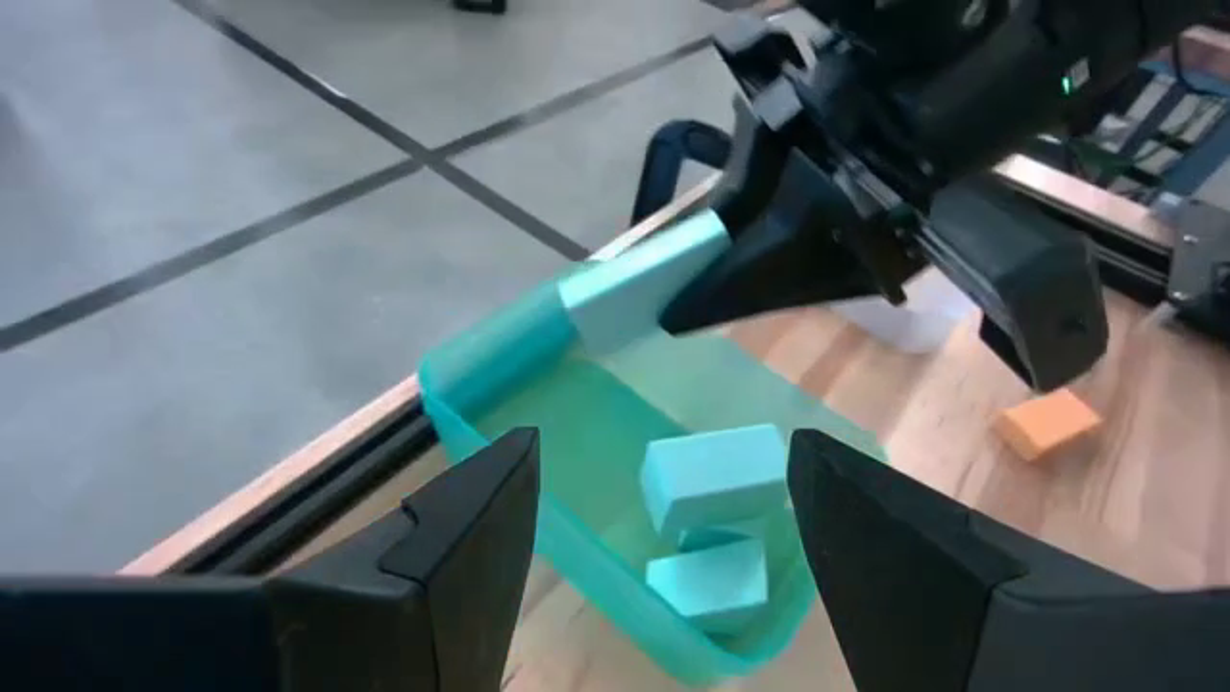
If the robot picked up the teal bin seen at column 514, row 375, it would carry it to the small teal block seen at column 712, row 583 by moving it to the right in the frame.
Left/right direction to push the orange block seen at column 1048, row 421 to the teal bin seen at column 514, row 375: left.
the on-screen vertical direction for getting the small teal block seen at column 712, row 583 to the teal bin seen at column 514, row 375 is up
